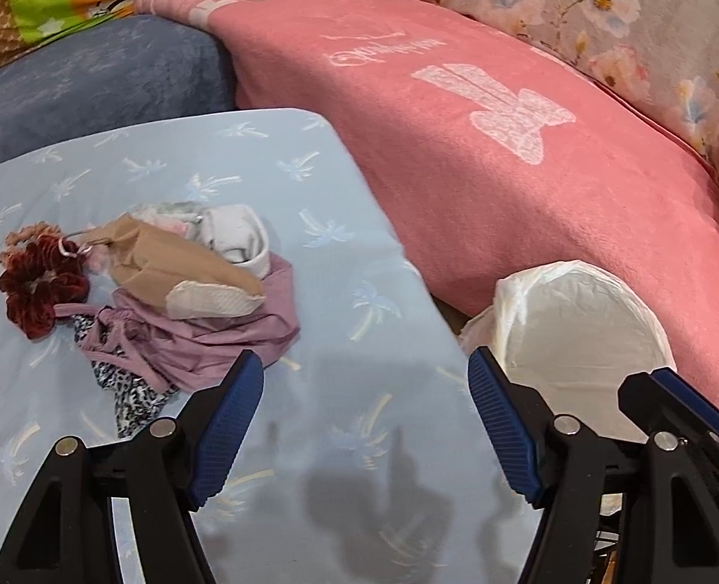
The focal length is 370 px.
(1) Pixel x=606, y=274 is it farther from camera than pixel x=653, y=162? (Y/N)
Solution: N
(2) Depth estimate for pixel x=364, y=131, please. Use centimeters.
Solution: 44.7
(3) Distance from camera to pixel x=156, y=34: does it exceed 35 centimetres? (Y/N)
Solution: Y
(4) From the camera, how far is pixel x=404, y=37? Use centimeters.
Solution: 54.6
